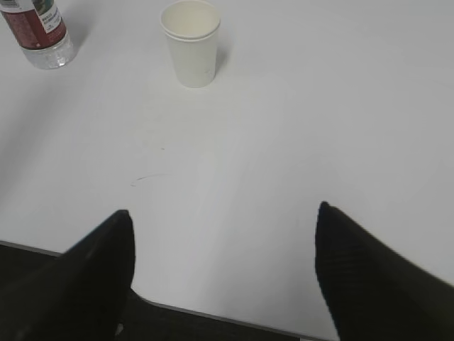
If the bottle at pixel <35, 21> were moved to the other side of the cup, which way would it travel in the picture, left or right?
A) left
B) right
B)
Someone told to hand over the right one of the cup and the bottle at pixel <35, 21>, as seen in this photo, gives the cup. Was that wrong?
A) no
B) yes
A)
